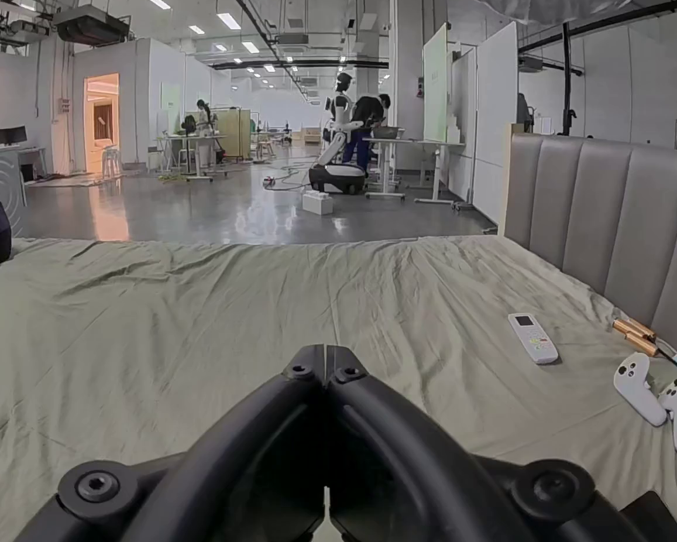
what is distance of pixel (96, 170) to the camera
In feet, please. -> The estimated depth of pixel (96, 170) from the camera is 18.8 feet.
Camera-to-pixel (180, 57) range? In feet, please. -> The distance between the lens and pixel (180, 57) is 19.5 feet.
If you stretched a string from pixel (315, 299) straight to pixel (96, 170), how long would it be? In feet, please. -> The straight-line distance between pixel (315, 299) and pixel (96, 170) is 24.7 feet.
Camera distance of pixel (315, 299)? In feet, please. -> Pixel (315, 299) has a depth from the camera of 2.3 feet.
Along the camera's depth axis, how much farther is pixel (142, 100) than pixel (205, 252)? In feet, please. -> The depth gap between pixel (205, 252) and the farther pixel (142, 100) is 15.0 feet.
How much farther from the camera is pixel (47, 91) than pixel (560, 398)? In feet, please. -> The front-to-back separation from pixel (560, 398) back to pixel (47, 91) is 13.1 feet.
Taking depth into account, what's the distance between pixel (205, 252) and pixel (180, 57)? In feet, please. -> The 3D distance between pixel (205, 252) and pixel (180, 57) comes to 25.2 feet.
